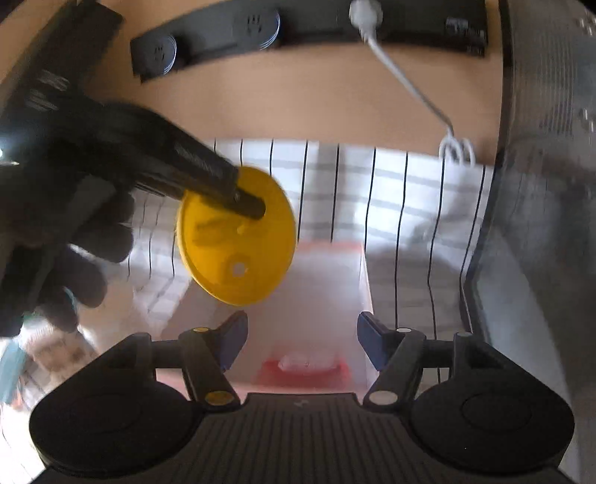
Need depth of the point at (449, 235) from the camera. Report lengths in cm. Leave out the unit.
29.6
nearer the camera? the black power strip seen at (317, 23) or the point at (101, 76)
black power strip seen at (317, 23)
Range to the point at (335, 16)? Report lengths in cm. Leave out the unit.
22.1
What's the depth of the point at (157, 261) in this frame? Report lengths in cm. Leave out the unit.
40.8
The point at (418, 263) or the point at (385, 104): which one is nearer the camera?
point at (385, 104)
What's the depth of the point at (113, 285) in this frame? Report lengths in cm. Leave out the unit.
23.5
